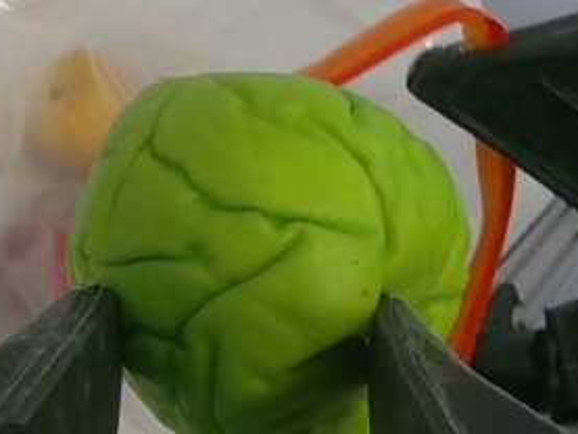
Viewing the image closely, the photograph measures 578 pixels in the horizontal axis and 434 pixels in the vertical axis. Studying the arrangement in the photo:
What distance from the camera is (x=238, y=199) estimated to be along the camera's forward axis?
13.2 cm

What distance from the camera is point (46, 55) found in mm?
458

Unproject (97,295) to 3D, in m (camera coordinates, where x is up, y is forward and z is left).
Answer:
(-0.012, 0.136, 0.029)

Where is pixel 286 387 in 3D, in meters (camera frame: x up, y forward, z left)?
(-0.026, 0.138, 0.000)

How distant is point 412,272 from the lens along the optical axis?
0.147 m

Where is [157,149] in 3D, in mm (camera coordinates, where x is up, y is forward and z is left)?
(10, 139, 20)

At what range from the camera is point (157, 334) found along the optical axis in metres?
0.138

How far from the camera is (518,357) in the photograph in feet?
2.098

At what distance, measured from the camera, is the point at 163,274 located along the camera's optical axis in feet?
0.442

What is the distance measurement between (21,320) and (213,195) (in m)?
0.311

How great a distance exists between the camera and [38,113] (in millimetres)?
443

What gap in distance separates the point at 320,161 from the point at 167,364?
39mm

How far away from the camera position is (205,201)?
134mm

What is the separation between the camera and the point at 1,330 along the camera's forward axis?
0.409 m

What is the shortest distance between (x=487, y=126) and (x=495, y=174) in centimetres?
2.3

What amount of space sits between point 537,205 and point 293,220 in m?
0.737
